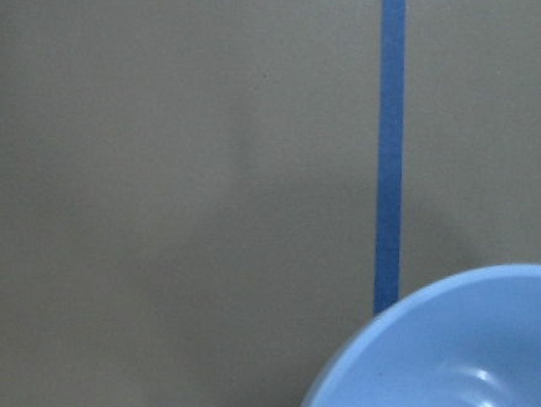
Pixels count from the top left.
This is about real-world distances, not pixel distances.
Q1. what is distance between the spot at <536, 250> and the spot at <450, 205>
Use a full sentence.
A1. The 3D distance between the spot at <536, 250> and the spot at <450, 205> comes to 1.5 inches.

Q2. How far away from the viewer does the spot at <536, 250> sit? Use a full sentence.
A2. The picture puts the spot at <536, 250> at a depth of 9.3 inches.

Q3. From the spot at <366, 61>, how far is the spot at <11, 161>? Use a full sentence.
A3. The actual distance between the spot at <366, 61> and the spot at <11, 161> is close to 5.6 inches.

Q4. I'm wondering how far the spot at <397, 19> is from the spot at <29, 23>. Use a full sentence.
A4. The real-world distance between the spot at <29, 23> and the spot at <397, 19> is approximately 5.7 inches.

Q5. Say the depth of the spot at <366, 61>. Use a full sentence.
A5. From the viewpoint of this photo, the spot at <366, 61> is 9.2 inches away.

